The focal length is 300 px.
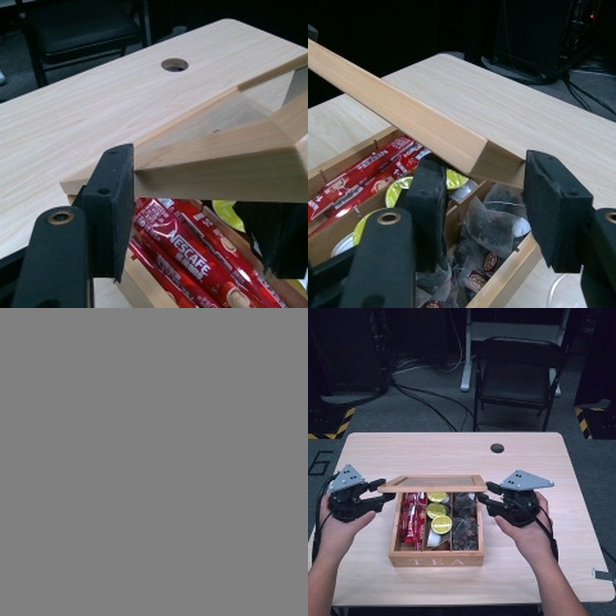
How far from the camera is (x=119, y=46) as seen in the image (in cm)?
114.2

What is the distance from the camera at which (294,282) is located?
0.20 m

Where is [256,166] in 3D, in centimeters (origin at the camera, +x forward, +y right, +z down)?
(6.8, 2.3, 0.3)

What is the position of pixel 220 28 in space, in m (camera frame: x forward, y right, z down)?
(0.655, 0.146, -0.277)

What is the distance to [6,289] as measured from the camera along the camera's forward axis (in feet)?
0.22

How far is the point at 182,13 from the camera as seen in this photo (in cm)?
177.0

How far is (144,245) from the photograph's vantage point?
0.738 feet

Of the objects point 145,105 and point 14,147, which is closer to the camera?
point 14,147

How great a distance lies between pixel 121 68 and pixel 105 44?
2.099ft

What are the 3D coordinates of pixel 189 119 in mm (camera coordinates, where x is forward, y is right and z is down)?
(303, 37, -35)

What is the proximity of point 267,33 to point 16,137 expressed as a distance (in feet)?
1.77

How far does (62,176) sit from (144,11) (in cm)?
106.3

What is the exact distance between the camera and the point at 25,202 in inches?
13.25

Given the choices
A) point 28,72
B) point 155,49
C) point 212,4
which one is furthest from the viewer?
point 28,72

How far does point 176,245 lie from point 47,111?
1.054 feet

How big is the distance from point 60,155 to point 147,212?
0.647 feet

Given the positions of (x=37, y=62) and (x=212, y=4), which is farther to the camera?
(x=212, y=4)

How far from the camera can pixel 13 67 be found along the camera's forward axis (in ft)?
5.81

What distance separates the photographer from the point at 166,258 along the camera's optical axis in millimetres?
213

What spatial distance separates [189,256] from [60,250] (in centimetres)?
16.0

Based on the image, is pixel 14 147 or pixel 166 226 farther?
pixel 14 147

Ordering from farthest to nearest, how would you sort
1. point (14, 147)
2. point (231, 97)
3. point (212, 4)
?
point (212, 4), point (14, 147), point (231, 97)

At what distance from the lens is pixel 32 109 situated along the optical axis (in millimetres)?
454
